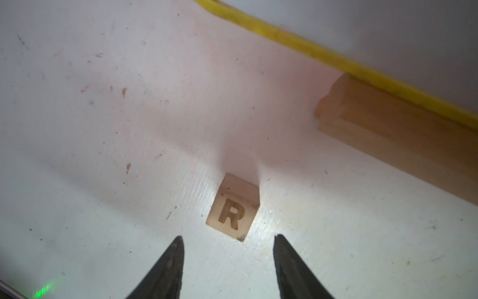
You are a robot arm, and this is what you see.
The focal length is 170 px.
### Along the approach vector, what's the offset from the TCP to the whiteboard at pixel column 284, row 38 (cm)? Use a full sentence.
The whiteboard at pixel column 284, row 38 lies ahead of the gripper tips, along the gripper axis, by 7.2 centimetres.

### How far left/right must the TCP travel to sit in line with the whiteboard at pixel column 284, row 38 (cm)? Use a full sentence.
Compared with the fingertips, the whiteboard at pixel column 284, row 38 sits off to the side by 3.5 centimetres right.

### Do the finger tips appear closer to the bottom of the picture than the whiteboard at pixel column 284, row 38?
Yes.

